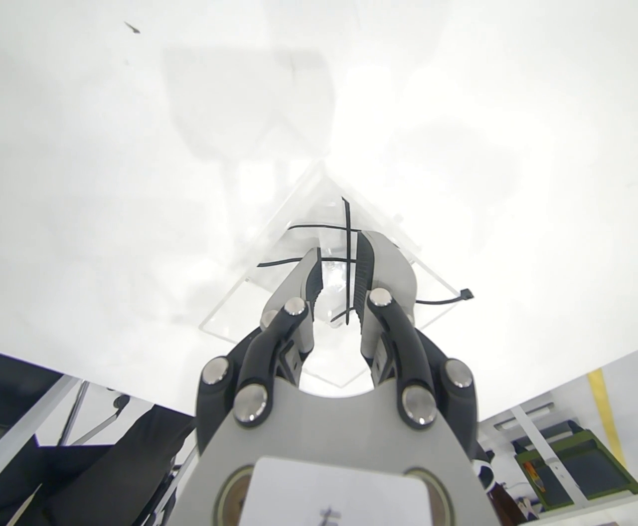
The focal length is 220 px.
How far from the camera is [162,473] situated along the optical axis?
2.034 ft

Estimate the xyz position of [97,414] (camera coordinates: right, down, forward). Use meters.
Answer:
(-1.377, 0.964, 1.266)

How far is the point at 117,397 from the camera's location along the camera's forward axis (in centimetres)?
120.0

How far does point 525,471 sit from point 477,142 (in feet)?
10.709

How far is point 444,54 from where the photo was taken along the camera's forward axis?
97 millimetres

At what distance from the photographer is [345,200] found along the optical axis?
126 millimetres

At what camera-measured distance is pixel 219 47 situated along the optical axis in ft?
0.293

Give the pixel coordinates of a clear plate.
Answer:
(233,319)

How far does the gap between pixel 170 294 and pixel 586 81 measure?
10.18 inches

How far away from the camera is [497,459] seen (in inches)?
85.04

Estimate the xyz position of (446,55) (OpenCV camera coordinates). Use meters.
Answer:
(0.047, -0.083, 0.097)

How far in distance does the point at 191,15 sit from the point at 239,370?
0.130 meters

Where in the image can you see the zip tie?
(349, 235)

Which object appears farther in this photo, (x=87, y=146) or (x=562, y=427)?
(x=562, y=427)

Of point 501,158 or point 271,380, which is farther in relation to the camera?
point 501,158

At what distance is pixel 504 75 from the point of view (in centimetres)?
10.2

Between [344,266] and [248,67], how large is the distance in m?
0.112

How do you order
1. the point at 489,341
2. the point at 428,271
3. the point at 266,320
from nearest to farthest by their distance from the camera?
the point at 266,320, the point at 428,271, the point at 489,341

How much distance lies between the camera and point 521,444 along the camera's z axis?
204.1 cm
